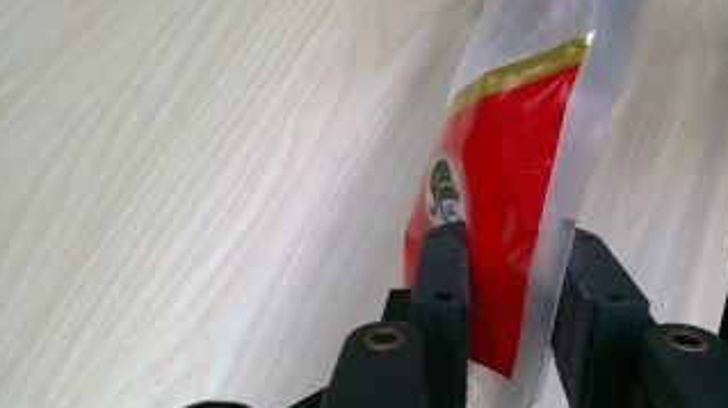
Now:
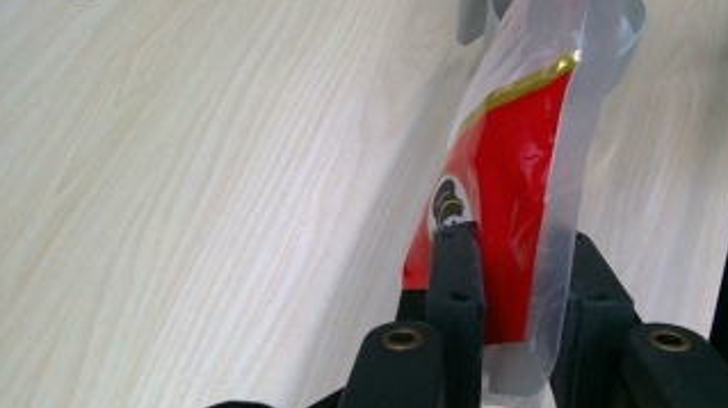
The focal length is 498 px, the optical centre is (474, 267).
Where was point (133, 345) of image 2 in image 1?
[56, 268]
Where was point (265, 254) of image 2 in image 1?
[227, 178]
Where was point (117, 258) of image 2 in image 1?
[49, 170]
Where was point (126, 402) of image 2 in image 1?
[38, 333]
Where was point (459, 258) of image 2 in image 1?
on the gripper
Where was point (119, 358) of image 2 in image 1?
[37, 282]
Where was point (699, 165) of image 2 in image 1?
[716, 122]
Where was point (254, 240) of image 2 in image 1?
[215, 162]
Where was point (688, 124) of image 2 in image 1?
[704, 80]
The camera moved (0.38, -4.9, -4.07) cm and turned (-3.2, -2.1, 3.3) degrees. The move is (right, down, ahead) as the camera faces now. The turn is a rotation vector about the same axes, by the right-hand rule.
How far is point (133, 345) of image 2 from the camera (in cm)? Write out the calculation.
Same point in image 1: (56, 268)
Lens distortion: small
Without the rotation = (56, 268) rotated by (3.2, 2.1, -3.3) degrees = (86, 263)
Shift in y = 263 - 345 = -82 px
Pixels from centre = 263 - 267 = -4 px
Depth = (focal length · move down - pixels from centre · move ahead) / shift = (498 · (-4.9) - (-4) · (-4.07)) / (-82) = (-2440.2 - 16.28) / (-82) = -2456.48 / (-82) = 30.0 cm
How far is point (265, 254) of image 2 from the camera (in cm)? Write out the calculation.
Same point in image 1: (227, 178)
Lens distortion: small
Without the rotation = (227, 178) rotated by (3.2, 2.1, -3.3) degrees = (241, 165)
Shift in y = 165 - 254 = -89 px
Pixels from centre = 165 - 267 = -102 px
Depth = (focal length · move down - pixels from centre · move ahead) / shift = (498 · (-4.9) - (-102) · (-4.07)) / (-89) = (-2440.2 - 415.14) / (-89) = -2855.34 / (-89) = 32.1 cm
